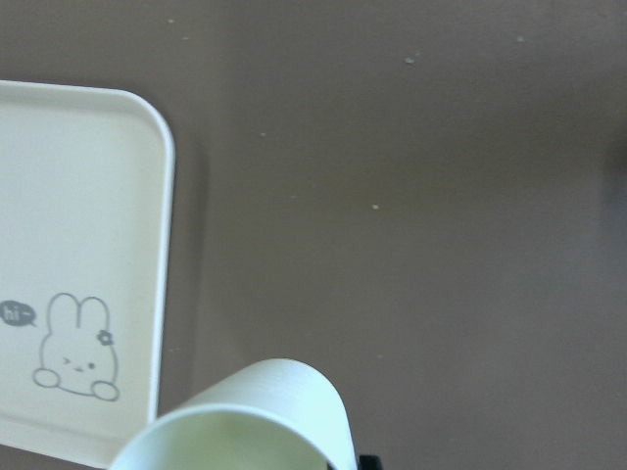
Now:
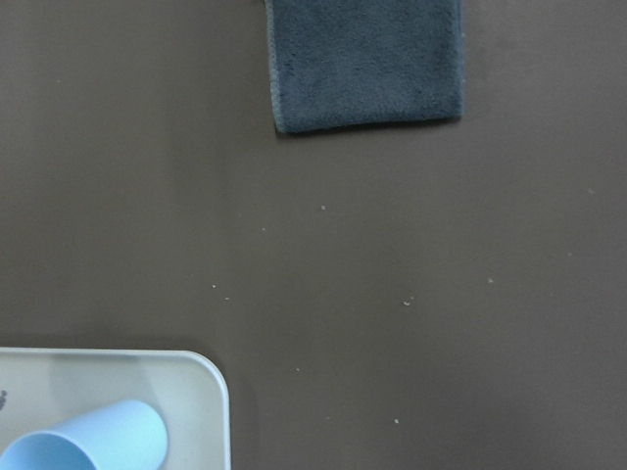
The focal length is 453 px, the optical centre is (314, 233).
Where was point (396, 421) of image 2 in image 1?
[374, 207]
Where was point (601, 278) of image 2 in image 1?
out of view
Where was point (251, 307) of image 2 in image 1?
[216, 52]
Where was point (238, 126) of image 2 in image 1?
out of view
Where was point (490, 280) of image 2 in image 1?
[524, 38]
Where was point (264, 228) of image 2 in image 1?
out of view
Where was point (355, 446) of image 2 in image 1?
[319, 234]
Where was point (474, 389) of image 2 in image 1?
[478, 175]
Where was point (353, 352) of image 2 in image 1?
[335, 119]
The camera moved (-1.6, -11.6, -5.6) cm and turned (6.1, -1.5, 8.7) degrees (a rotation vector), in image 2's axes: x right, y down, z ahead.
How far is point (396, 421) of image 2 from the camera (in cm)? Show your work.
Match in image 1: (374, 207)
Lens distortion: small
Corrected for the turn = (374, 207) rotated by (-6.1, 1.5, -8.7) degrees = (385, 245)
Parallax in y = 245 - 421 = -176 px
Pixels from centre = 245 - 233 = 12 px
Depth = (focal length * move down - pixels from centre * move ahead) / parallax = (453 * (-11.6) - 12 * (-5.6)) / (-176) = (-5254.8 - (-67.2)) / (-176) = -5187.6 / (-176) = 29.5 cm
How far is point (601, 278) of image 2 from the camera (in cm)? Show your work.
Match in image 1: out of view, so can't triangulate
Depth ≈ 27.1 cm
